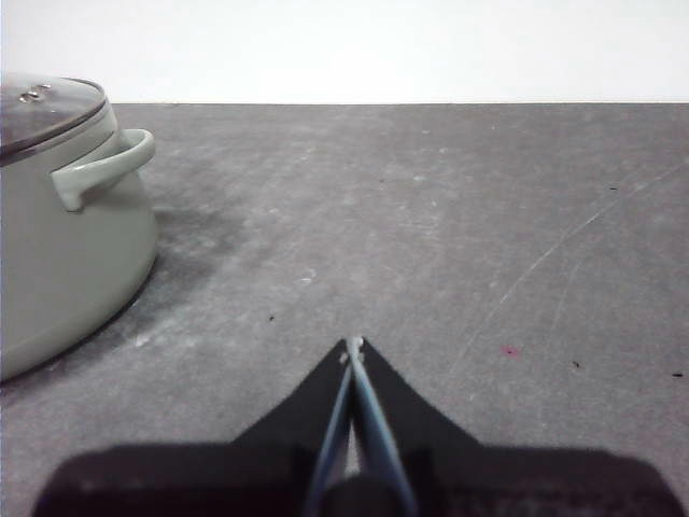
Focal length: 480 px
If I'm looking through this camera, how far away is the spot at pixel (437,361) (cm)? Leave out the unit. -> 29.1
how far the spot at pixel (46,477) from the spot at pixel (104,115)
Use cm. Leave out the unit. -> 21.6
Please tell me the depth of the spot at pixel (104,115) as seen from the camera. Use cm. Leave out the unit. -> 31.7
